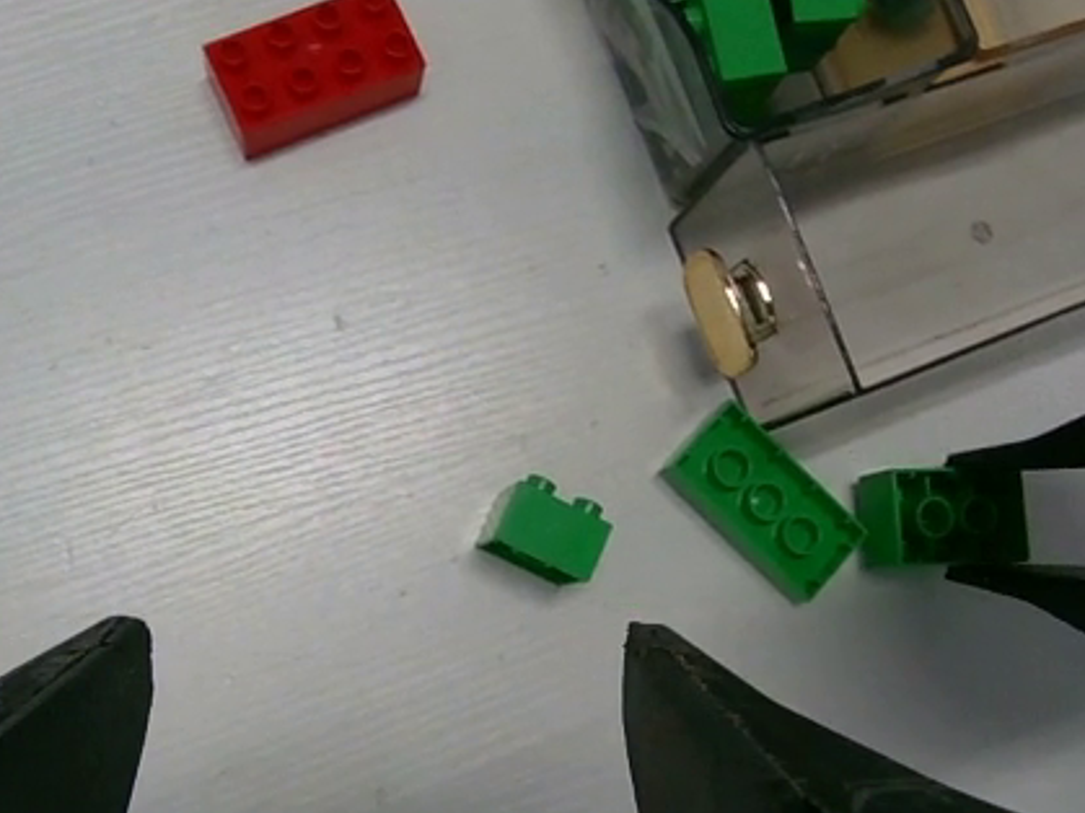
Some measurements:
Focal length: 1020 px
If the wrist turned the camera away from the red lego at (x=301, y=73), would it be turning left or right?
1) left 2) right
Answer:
2
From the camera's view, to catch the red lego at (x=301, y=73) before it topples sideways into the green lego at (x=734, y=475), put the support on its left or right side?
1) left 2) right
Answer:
2
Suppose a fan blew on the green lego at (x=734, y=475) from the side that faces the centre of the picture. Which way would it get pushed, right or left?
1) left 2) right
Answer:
2
